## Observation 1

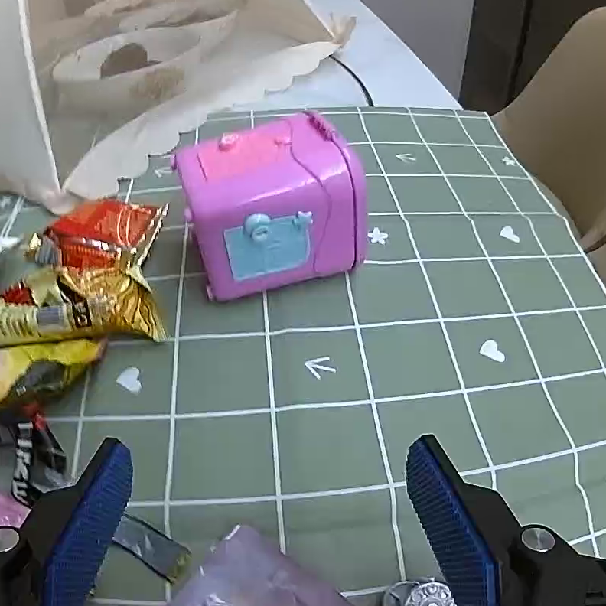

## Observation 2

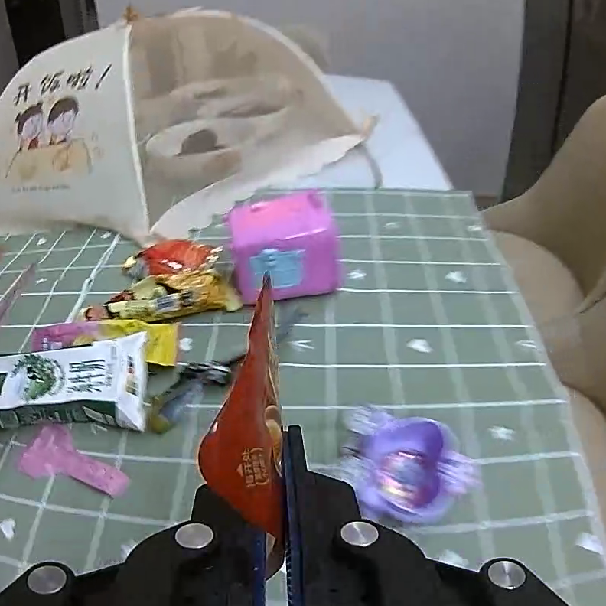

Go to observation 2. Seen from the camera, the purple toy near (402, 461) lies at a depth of 27 cm.
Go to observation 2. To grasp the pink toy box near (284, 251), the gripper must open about 9 cm.
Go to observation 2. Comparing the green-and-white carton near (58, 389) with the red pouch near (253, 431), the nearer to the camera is the red pouch.
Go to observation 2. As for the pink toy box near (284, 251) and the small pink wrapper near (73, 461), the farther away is the pink toy box.
